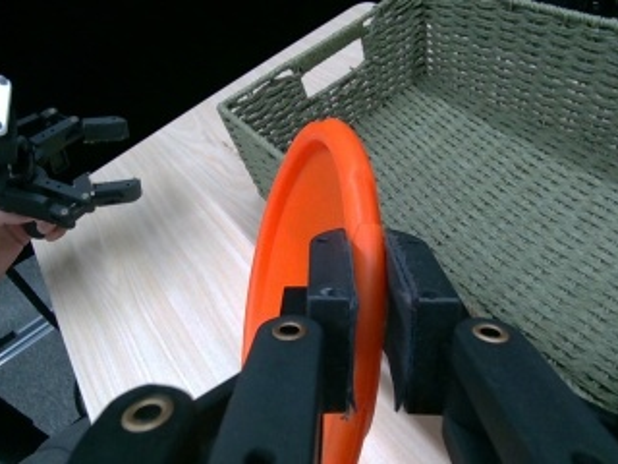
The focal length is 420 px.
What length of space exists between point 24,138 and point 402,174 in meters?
0.363

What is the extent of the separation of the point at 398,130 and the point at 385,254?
40.4 cm

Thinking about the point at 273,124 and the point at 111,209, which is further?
the point at 111,209

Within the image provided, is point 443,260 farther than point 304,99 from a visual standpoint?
No

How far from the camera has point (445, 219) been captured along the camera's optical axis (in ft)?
1.265

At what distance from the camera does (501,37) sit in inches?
15.66

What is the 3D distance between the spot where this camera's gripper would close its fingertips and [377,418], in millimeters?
234

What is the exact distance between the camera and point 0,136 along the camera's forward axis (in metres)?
0.337

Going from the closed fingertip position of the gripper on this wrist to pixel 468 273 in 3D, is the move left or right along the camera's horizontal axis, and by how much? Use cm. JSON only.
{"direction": "right", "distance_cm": 12.2}

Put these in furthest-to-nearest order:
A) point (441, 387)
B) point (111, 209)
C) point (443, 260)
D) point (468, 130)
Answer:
point (111, 209), point (468, 130), point (443, 260), point (441, 387)

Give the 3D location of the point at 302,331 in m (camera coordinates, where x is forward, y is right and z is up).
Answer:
(0.068, -0.001, -0.016)

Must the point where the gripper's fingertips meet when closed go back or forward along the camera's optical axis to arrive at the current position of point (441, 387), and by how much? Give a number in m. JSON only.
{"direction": "back", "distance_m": 0.038}

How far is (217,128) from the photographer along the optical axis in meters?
0.580

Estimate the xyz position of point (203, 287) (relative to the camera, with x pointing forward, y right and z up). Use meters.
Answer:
(0.421, -0.104, -0.055)

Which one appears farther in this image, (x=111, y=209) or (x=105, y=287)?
(x=111, y=209)

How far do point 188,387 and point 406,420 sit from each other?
0.184 m

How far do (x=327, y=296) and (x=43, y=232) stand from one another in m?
0.456

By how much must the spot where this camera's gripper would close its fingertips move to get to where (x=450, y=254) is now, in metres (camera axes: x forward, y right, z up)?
(0.251, 0.112, -0.013)

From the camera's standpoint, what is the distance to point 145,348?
15.58 inches

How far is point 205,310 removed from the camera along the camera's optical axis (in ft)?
1.324

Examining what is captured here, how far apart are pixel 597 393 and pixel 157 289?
388 mm

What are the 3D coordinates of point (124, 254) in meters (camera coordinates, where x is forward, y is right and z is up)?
(0.480, -0.208, -0.025)

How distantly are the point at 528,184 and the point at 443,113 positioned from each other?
0.437 ft

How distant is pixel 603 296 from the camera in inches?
12.14

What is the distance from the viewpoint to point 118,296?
0.444m

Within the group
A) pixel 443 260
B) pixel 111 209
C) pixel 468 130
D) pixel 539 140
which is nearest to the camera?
pixel 443 260

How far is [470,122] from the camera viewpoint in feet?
1.470
